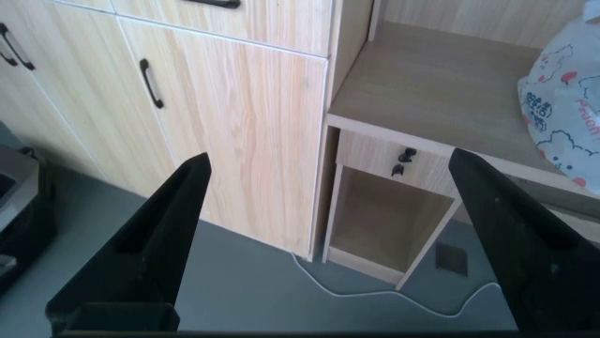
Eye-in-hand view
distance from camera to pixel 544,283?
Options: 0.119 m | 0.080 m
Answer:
0.080 m
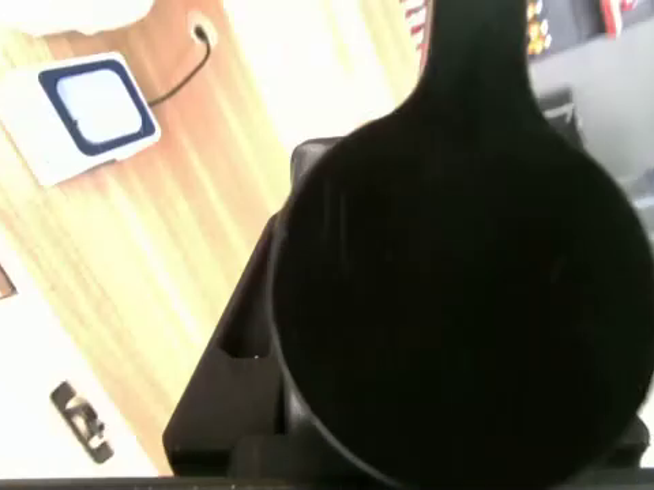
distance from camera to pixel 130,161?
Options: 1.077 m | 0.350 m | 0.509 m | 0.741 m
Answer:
0.509 m
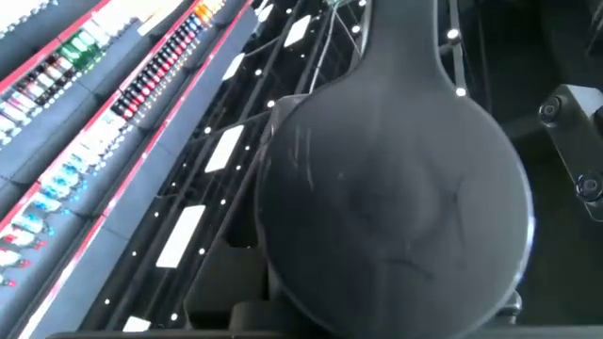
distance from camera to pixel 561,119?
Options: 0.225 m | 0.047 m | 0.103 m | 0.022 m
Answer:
0.225 m
